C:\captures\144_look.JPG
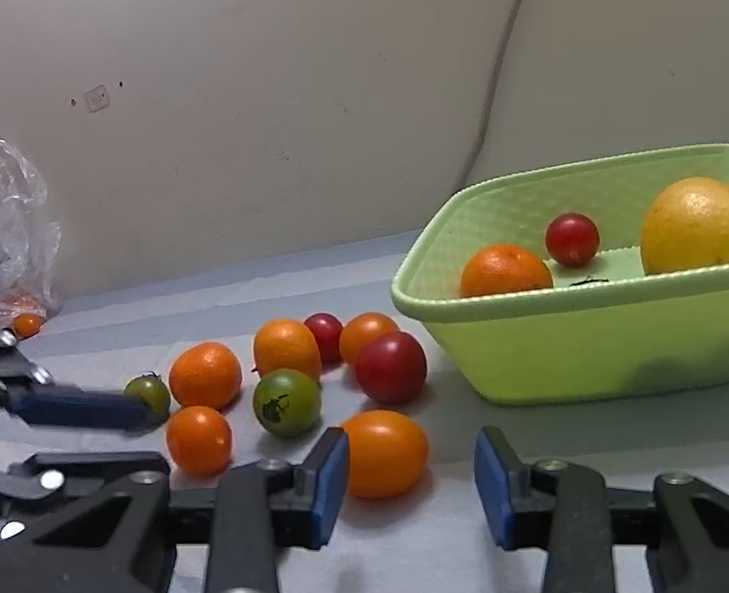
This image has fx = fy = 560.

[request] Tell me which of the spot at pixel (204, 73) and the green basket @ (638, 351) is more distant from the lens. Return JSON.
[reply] {"result": "spot at pixel (204, 73)"}
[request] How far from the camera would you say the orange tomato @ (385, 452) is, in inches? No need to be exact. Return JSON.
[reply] {"result_in": 6}
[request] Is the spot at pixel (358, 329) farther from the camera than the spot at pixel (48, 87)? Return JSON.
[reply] {"result": false}
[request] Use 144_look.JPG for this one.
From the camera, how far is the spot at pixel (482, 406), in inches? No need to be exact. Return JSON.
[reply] {"result_in": 8}
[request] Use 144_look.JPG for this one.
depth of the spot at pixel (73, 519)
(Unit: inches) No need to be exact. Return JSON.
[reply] {"result_in": 3}
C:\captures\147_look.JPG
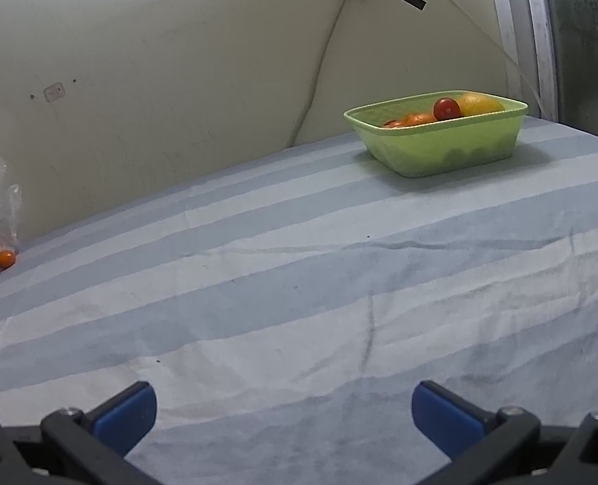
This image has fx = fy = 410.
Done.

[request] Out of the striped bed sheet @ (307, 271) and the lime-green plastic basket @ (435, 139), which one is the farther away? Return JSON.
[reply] {"result": "lime-green plastic basket"}
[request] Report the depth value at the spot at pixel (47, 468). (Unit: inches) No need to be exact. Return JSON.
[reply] {"result_in": 3}
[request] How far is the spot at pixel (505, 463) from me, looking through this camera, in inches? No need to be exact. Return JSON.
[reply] {"result_in": 3}
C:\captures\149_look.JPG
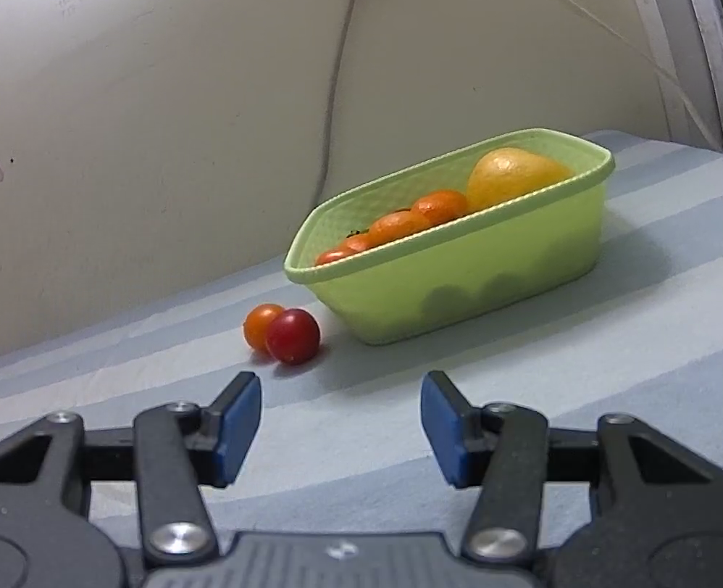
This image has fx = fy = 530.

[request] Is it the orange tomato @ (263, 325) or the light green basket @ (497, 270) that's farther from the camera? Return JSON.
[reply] {"result": "orange tomato"}
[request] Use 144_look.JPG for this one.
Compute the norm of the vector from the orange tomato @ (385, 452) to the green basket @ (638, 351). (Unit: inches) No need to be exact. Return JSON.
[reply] {"result_in": 3}
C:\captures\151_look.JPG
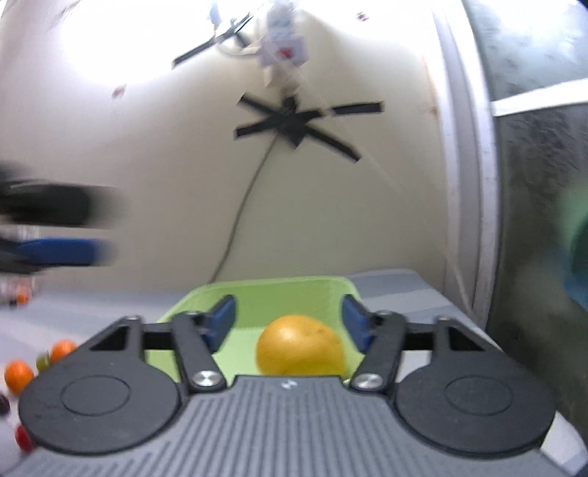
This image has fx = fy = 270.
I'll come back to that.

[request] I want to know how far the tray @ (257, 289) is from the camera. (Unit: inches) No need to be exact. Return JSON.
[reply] {"result_in": 11}
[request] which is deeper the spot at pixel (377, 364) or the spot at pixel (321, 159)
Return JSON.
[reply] {"result": "spot at pixel (321, 159)"}
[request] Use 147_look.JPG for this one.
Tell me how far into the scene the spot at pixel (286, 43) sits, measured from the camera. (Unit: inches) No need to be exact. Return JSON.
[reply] {"result_in": 22}
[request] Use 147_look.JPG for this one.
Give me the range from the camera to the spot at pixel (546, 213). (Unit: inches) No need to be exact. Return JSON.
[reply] {"result_in": 11}
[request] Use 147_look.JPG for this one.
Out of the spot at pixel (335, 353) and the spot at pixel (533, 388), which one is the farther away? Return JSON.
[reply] {"result": "spot at pixel (335, 353)"}
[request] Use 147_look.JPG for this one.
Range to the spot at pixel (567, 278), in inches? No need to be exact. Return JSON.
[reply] {"result_in": 8}
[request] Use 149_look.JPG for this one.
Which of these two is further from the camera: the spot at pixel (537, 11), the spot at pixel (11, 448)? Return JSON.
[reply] {"result": "spot at pixel (537, 11)"}
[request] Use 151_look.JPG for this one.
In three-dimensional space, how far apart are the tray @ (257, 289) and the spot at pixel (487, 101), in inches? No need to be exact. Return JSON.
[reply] {"result_in": 15}
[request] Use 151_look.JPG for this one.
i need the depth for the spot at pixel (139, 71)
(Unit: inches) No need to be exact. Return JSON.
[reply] {"result_in": 14}
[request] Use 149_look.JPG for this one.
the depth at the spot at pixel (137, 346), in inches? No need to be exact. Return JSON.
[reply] {"result_in": 15}
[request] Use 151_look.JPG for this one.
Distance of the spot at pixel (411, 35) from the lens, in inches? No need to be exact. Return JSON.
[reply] {"result_in": 12}
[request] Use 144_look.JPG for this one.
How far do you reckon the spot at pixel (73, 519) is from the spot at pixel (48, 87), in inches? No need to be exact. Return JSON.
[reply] {"result_in": 23}
